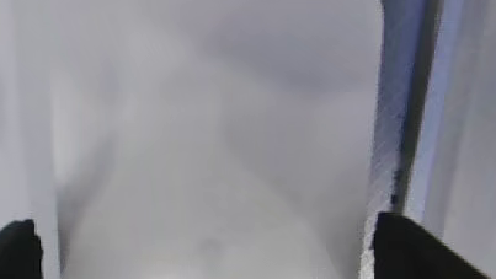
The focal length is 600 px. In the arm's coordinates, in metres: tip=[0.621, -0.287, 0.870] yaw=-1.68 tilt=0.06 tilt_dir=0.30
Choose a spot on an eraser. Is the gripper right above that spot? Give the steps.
Eraser: at (211, 164)
Where the gripper would land: (205, 233)
Error right in the image ~ 0.001 m
Error up in the image ~ 0.015 m
Image right, in the arm's axes = (cos(yaw), sin(yaw)) = (cos(-1.68), sin(-1.68)) = (-0.109, -0.994)
Image up, in the arm's axes = (-sin(yaw), cos(yaw)) = (0.994, -0.109)
Move = error right * image right + error up * image up = 0.001 * (-0.109, -0.994) + 0.015 * (0.994, -0.109) = (0.015, -0.003) m
Goal = tip + move = (0.621, -0.287) + (0.015, -0.003) = (0.636, -0.290) m
Distance to move = sqrt(0.015**2 + (-0.003)**2) = 0.015 m
Lined up (within 0.02 m)? 0.015 < 0.02, so yes
